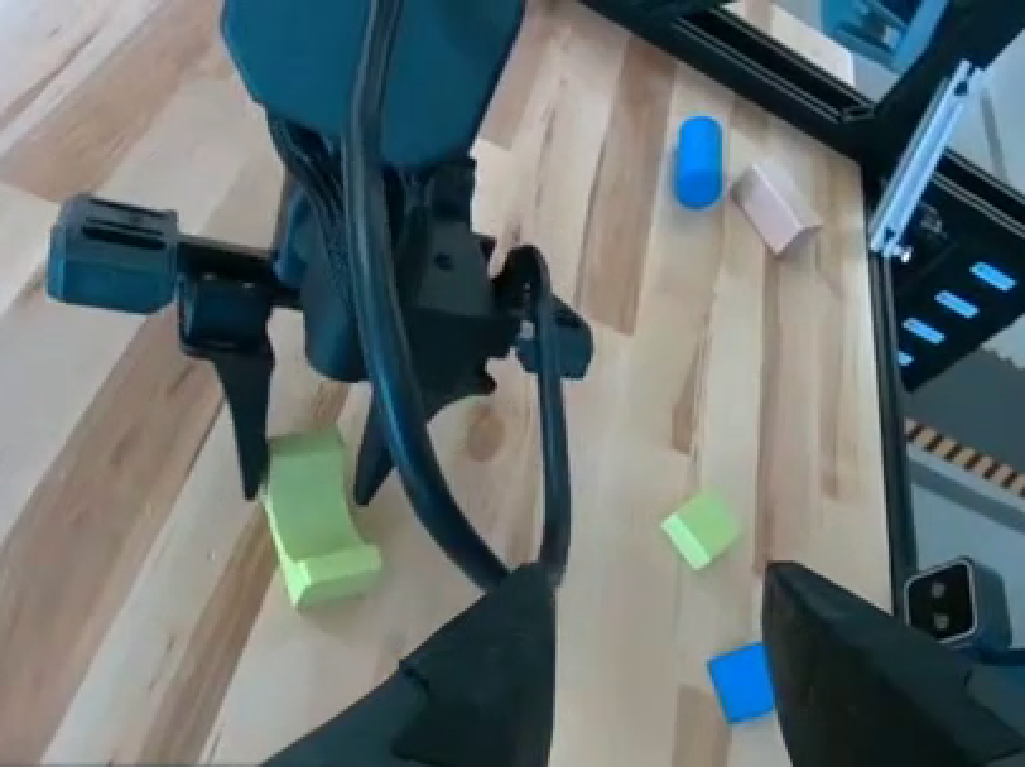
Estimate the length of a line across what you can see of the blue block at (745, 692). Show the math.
Physical span ≈ 3.0 cm
Edges: (734, 652), (753, 718)
Apparent span = sqrt((753 - 734)^2 + (718 - 652)^2) = 69 px
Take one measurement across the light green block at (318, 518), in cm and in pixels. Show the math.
Physical span ≈ 6.4 cm
Edges: (296, 438), (340, 596)
Apparent span = sqrt((340 - 296)^2 + (596 - 438)^2) = 164 px
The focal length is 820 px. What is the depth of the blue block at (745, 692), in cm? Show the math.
Depth = focal length * physical span / apparent span = 820 * 3.0 / 69 = 35.7 cm
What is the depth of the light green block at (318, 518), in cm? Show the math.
Depth = focal length * physical span / apparent span = 820 * 6.4 / 164 = 32.0 cm
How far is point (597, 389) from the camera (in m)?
0.437
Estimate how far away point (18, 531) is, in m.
0.281
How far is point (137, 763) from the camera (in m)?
0.265
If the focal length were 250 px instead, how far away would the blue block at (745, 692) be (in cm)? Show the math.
Depth = focal length * physical span / apparent span = 250 * 3.0 / 69 = 10.9 cm
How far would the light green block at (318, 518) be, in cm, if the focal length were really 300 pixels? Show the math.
Depth = focal length * physical span / apparent span = 300 * 6.4 / 164 = 11.7 cm
